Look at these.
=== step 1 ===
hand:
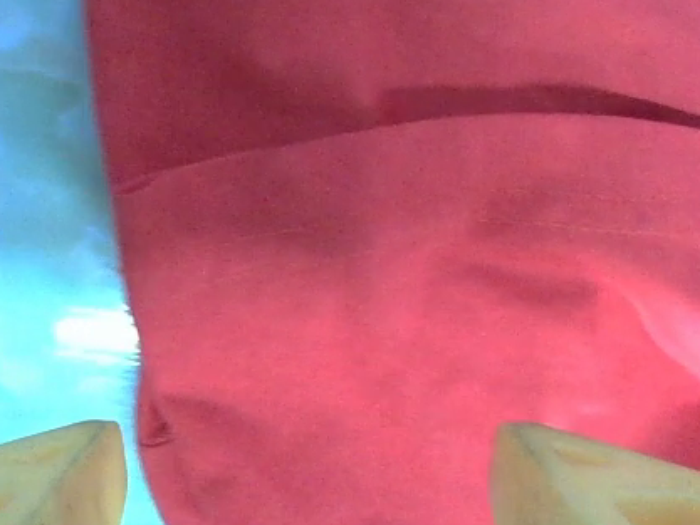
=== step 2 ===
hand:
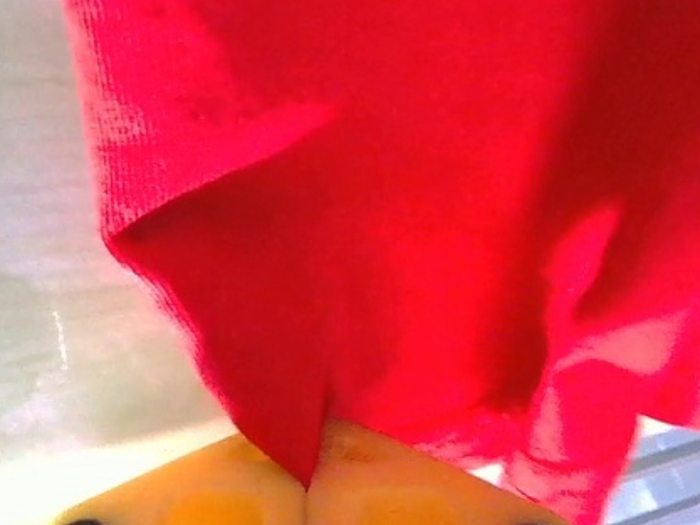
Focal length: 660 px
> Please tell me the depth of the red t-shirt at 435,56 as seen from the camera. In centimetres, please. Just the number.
7.3
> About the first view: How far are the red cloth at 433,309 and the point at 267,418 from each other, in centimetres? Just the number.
4.4
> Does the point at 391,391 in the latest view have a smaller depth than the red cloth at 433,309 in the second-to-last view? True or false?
True
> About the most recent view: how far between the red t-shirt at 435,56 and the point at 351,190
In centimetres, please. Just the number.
1.8
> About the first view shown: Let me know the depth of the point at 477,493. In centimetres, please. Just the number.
16.4
